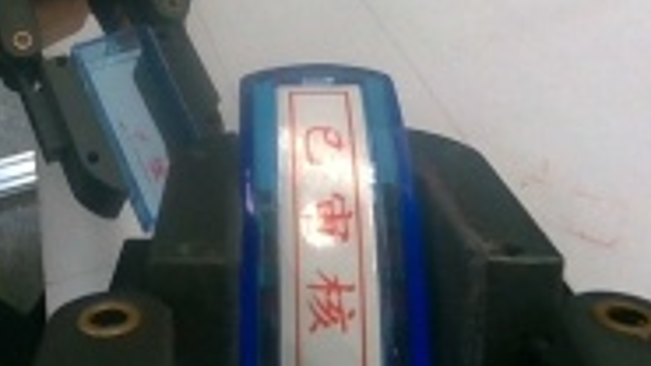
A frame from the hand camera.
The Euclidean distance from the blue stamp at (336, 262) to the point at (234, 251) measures 1.4 cm.
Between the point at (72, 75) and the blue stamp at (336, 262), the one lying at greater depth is the point at (72, 75).
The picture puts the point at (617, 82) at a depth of 38.5 cm.
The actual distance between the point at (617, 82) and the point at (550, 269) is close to 33.4 cm.
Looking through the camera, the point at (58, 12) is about 23.6 cm away.
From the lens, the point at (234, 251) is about 7.8 cm away.
